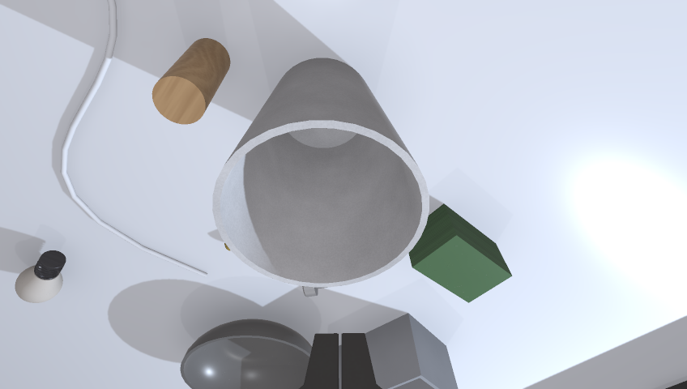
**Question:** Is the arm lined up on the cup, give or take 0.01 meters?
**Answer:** Nope.

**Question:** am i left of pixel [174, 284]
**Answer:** Nope.

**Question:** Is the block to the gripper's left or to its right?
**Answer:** Right.

